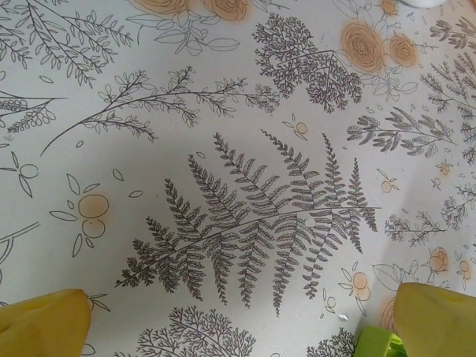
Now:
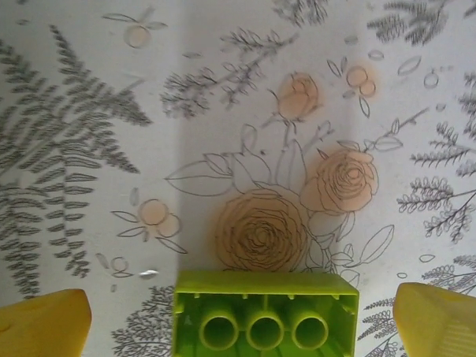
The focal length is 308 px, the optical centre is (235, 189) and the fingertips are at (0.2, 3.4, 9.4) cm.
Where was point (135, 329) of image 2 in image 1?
[321, 352]
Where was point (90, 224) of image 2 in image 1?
[327, 268]
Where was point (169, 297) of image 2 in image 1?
[347, 340]
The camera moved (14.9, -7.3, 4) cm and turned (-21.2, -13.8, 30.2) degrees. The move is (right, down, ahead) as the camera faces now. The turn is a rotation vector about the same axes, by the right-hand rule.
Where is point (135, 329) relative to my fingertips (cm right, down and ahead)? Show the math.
Match in image 1: (321, 352)
Lens distortion: small
Without the rotation = (321, 352) rotated by (21.2, 13.8, -30.2) degrees = (440, 156)
Shift in x = 440 − 135 = 305 px
Pixels from centre = 440 − 235 = 205 px
Depth = (focal length × move right − pixels from centre × move ahead) / shift = (308 × 14.9 − 205 × 4) / 305 = (4589.2 − 820) / 305 = 3769.2 / 305 = 12.4 cm
Right of the camera = (x − centre x) × depth / focal length = (135 − 235) × 12.4 / 308 = -4.0 cm
Down from the camera = (y − centre y) × depth / focal length = (329 − 189) × 12.4 / 308 = 5.6 cm
Offset = (right, down, depth) − fingertips = (-4.0, 5.6, 12.4) − (0.2, 3.4, 9.4) = (-4.2, 2.2, 3.0) cm
If I closed now, would that point be between the fingertips? no
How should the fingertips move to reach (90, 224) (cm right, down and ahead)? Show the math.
Match in image 1: (327, 268)
Lens distortion: small
Without the rotation = (327, 268) rotated by (21.2, 13.8, -30.2) degrees = (414, 74)
Shift in x = 414 − 90 = 324 px
Pixels from centre = 414 − 235 = 179 px
Depth = (focal length × move right − pixels from centre × move ahead) / shift = (308 × 14.9 − 179 × 4) / 324 = (4589.2 − 716) / 324 = 3873.2 / 324 = 12.0 cm
Right of the camera = (x − centre x) × depth / focal length = (90 − 235) × 12.0 / 308 = -5.6 cm
Down from the camera = (y − centre y) × depth / focal length = (224 − 189) × 12.0 / 308 = 1.4 cm
Offset = (right, down, depth) − fingertips = (-5.6, 1.4, 12.0) − (0.2, 3.4, 9.4) = (-5.8, -2.0, 2.6) cm
If I closed now, would that point be between the fingertips? no
